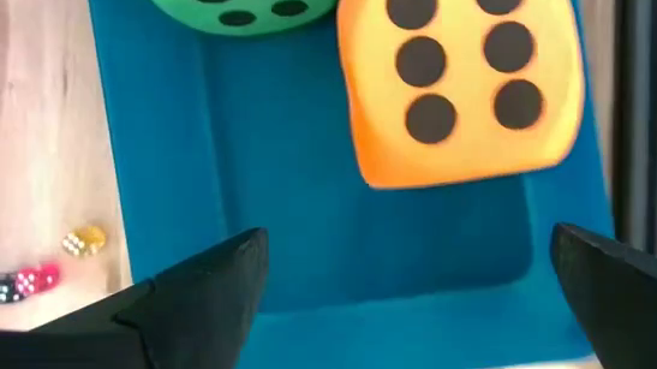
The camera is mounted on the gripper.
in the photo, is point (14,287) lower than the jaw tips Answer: yes
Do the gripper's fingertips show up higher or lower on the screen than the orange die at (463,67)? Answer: lower
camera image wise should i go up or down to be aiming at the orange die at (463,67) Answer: up
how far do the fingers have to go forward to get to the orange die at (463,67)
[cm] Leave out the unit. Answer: 3.6
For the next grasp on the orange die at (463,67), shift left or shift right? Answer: right
